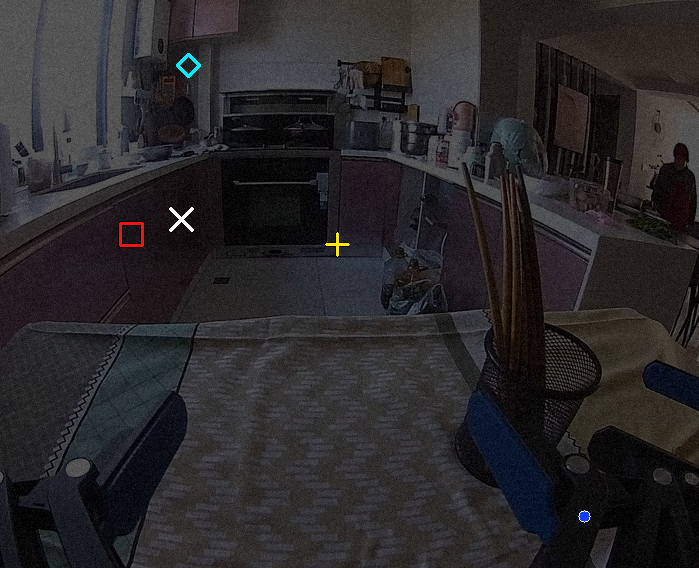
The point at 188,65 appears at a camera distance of two hundred twenty-seven centimetres.
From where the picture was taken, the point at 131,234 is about one hundred ten centimetres away.
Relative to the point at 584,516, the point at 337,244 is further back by two hundred fifty-seven centimetres.
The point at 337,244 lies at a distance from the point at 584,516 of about two hundred sixty centimetres.
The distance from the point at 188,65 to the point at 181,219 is one hundred sixty-one centimetres.
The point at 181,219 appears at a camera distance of one hundred seventy-four centimetres.
